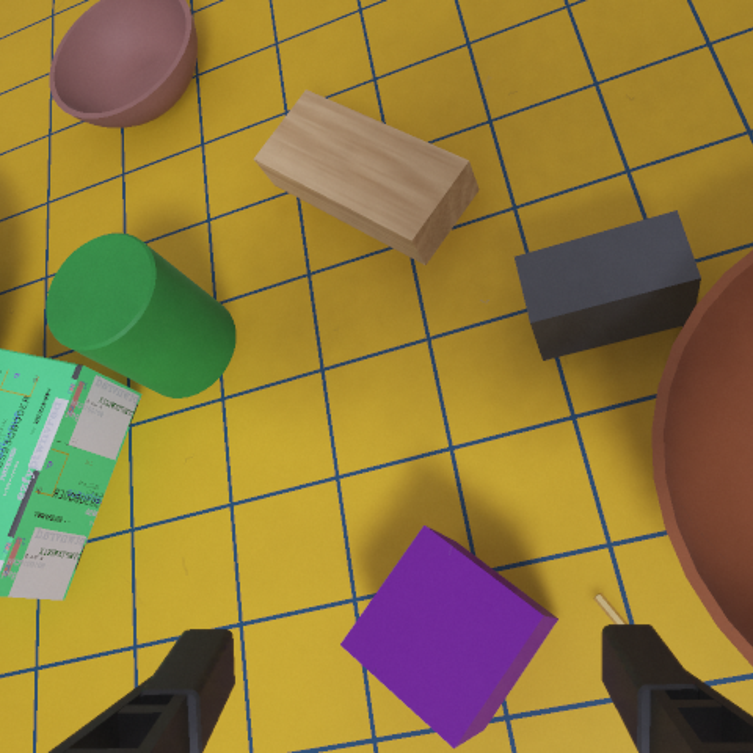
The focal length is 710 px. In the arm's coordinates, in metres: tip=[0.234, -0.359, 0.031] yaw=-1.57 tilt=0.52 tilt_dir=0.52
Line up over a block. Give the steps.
Block: pixel (447, 636)
Where the gripper would land: (489, 649)
Gap right in the picture ≈ -0.011 m
Gap up in the picture ≈ 0.004 m
Picture right, in the arm's axes = (cos(yaw), sin(yaw)) = (cos(-1.57), sin(-1.57)) = (0.001, -1.000)
Picture up, in the arm's axes = (-sin(yaw), cos(yaw)) = (1.000, 0.001)
Move = gap right · picture right + gap up · picture up = -0.011 · (0.001, -1.000) + 0.004 · (1.000, 0.001) = (0.004, 0.011) m
Goal = tip + move = (0.234, -0.359) + (0.004, 0.011) = (0.238, -0.348) m
Length of the move = √(0.004² + 0.011²) = 0.012 m
Lined up to begin with (within 0.02 m)? 0.012 < 0.02, so yes
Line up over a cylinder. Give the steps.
Cylinder: pixel (140, 317)
Where the gripper would land: (489, 649)
Gap right in the picture ≈ -0.115 m
Gap up in the picture ≈ 0.111 m
Picture right, in the arm's axes = (cos(yaw), sin(yaw)) = (cos(-1.57), sin(-1.57)) = (0.001, -1.000)
Picture up, in the arm's axes = (-sin(yaw), cos(yaw)) = (1.000, 0.001)
Move = gap right · picture right + gap up · picture up = -0.115 · (0.001, -1.000) + 0.111 · (1.000, 0.001) = (0.111, 0.115) m
Goal = tip + move = (0.234, -0.359) + (0.111, 0.115) = (0.345, -0.244) m
Length of the move = √(0.111² + 0.115²) = 0.160 m
Lined up to begin with (within 0.02 m)? 0.160 ≥ 0.02, so no
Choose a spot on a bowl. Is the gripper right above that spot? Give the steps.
Bowl: pixel (124, 61)
Where the gripper would land: (489, 649)
Gap right in the picture ≈ -0.188 m
Gap up in the picture ≈ 0.294 m
Picture right, in the arm's axes = (cos(yaw), sin(yaw)) = (cos(-1.57), sin(-1.57)) = (0.001, -1.000)
Picture up, in the arm's axes = (-sin(yaw), cos(yaw)) = (1.000, 0.001)
Move = gap right · picture right + gap up · picture up = -0.188 · (0.001, -1.000) + 0.294 · (1.000, 0.001) = (0.294, 0.188) m
Goal = tip + move = (0.234, -0.359) + (0.294, 0.188) = (0.528, -0.171) m
Length of the move = √(0.294² + 0.188²) = 0.349 m
Lined up (within 0.02 m)? 0.349 ≥ 0.02, so no
